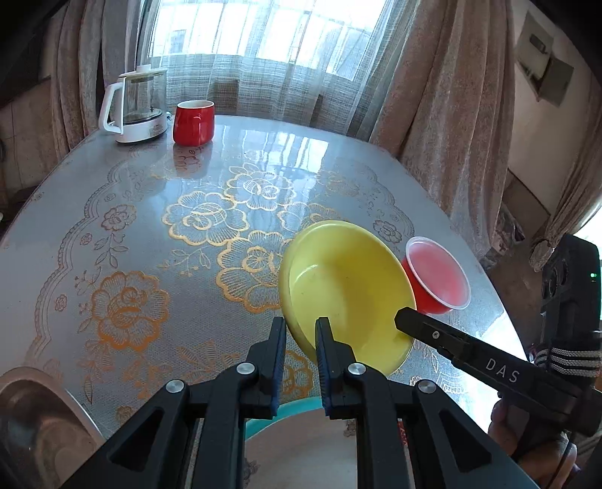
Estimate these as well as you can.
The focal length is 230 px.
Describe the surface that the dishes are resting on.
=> They are on a table with a shiny grey covering decorated with gold flowers.
Depth to the yellow bowl at [346, 286], please. Measure in inches.
=> 7.3 inches
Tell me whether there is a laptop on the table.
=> No, there isn't.
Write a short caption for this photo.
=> Gripper holding a yellow bowl above a table
From the camera, how far is the red bowl at [438, 278]? Measure in inches.
=> 11.7 inches
For this image, is the camera closer to the spot at pixel [433, 289] or not, when compared with the spot at pixel [418, 96]? Yes or no?
=> yes
